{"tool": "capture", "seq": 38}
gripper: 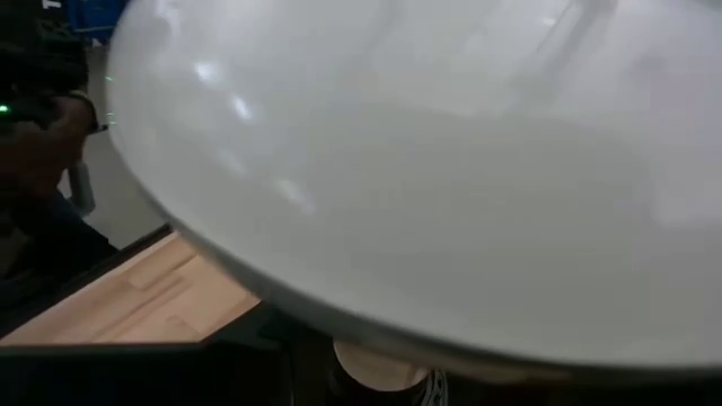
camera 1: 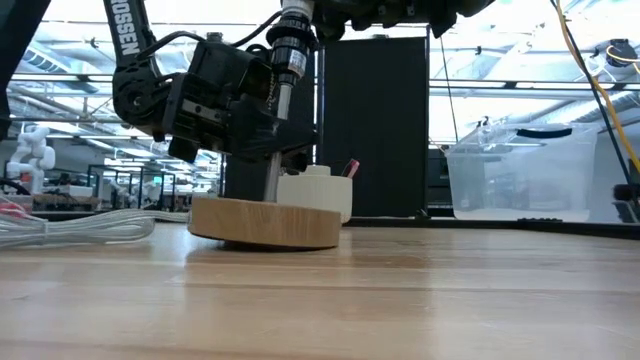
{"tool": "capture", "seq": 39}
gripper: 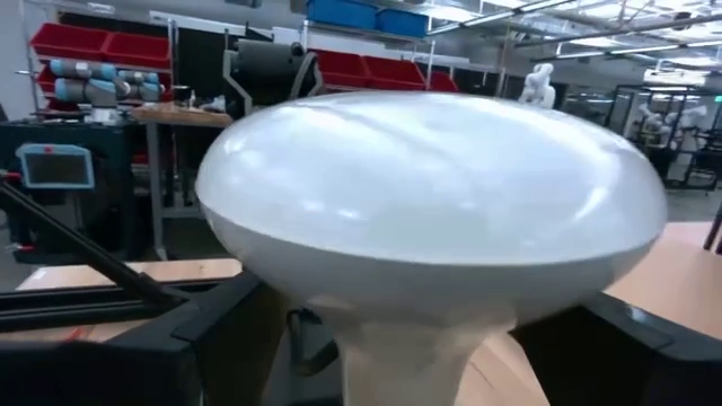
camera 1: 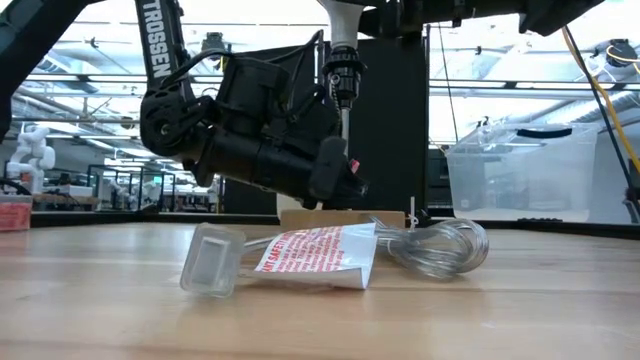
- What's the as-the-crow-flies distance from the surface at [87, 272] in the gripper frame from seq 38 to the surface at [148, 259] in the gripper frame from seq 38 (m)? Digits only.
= 0.060
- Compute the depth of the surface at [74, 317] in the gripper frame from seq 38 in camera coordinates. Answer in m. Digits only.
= 0.357
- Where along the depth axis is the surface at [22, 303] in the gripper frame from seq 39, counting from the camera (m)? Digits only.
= 0.500
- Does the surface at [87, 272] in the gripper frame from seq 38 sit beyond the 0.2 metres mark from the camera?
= yes
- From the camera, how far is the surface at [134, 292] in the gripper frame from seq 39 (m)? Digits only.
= 0.503
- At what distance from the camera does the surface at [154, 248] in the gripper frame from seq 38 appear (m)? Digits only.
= 0.448
